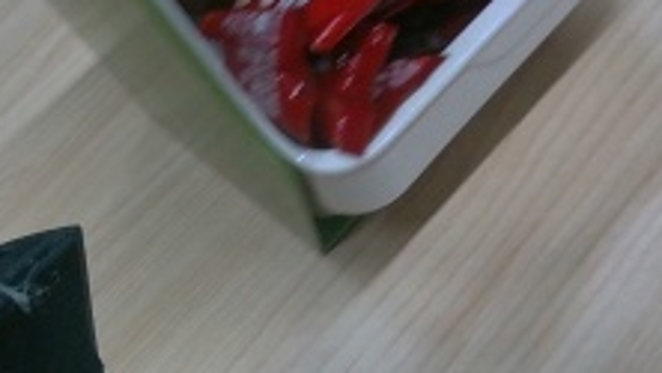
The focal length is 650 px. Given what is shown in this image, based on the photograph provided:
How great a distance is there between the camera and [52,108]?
310 millimetres

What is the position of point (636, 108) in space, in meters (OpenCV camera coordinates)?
(0.092, -0.023, 0.194)

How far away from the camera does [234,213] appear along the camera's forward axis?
229 millimetres

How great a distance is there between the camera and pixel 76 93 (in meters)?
0.309

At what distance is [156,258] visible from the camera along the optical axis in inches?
9.09

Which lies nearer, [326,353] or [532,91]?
[326,353]

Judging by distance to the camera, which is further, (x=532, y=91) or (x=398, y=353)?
(x=532, y=91)

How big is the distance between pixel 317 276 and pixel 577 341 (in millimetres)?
79

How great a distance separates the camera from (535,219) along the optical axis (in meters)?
0.185

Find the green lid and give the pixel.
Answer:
(165, 67)

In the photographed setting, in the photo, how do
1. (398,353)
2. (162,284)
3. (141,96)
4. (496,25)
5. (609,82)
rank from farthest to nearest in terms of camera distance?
(141,96) > (162,284) > (609,82) > (398,353) > (496,25)

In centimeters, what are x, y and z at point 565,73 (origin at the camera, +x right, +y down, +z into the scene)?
(7.6, -3.7, 21.1)

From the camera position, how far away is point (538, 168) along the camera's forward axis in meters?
0.194

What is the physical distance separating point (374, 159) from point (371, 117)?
11mm

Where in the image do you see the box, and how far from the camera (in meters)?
(463,61), 0.144 meters

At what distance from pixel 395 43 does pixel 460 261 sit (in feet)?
0.216

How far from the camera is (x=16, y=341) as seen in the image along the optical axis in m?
0.071

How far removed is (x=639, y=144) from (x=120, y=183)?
7.44 inches

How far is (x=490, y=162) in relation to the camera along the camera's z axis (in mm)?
202
